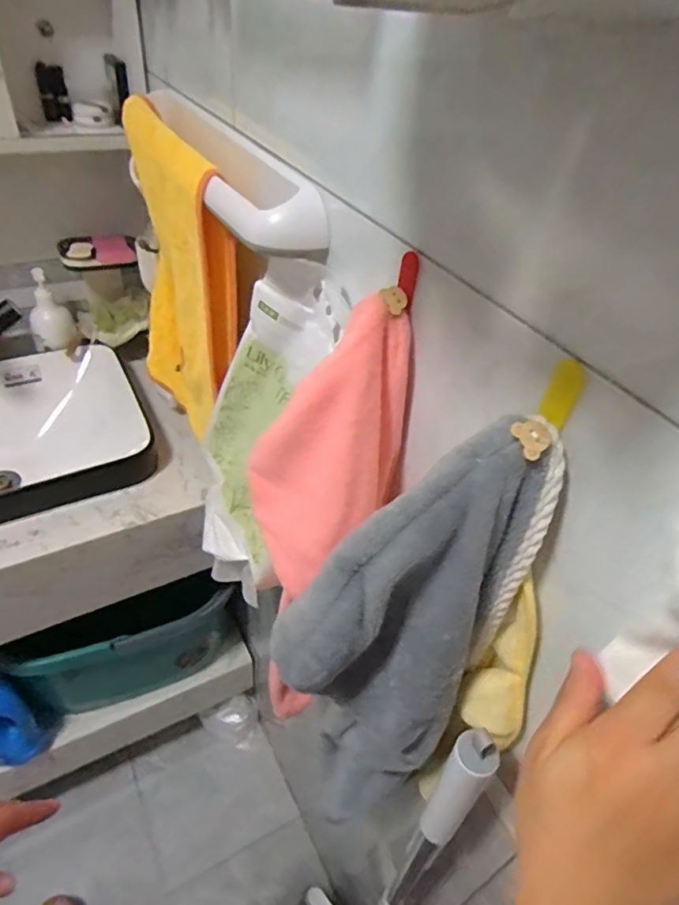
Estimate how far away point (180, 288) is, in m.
0.674
